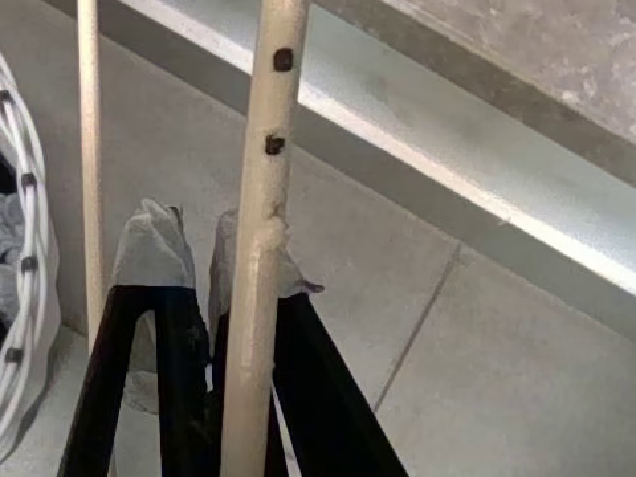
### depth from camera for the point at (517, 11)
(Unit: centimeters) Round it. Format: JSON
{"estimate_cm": 50}

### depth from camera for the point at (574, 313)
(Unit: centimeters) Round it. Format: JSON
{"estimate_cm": 77}

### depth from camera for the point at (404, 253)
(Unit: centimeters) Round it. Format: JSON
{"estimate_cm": 75}

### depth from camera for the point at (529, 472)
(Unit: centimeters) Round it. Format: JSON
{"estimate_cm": 74}

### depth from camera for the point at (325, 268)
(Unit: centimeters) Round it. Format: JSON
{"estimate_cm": 72}

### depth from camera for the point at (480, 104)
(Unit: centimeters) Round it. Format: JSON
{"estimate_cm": 58}

